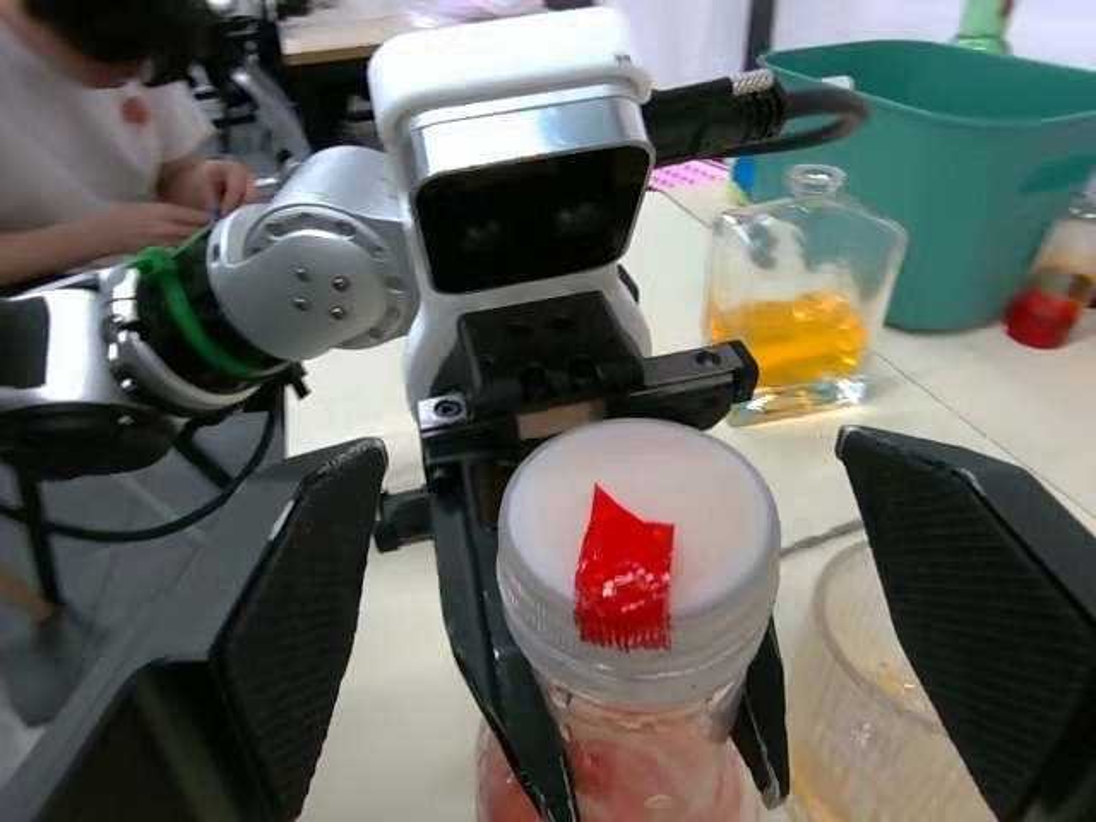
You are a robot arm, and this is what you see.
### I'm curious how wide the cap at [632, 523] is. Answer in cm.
roughly 3.8 cm

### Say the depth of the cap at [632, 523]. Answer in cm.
The cap at [632, 523] sits about 8.9 cm away.

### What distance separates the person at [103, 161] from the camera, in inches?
I'd estimate 35.9 in.

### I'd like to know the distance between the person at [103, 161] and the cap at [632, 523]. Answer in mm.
Roughly 1088 mm.

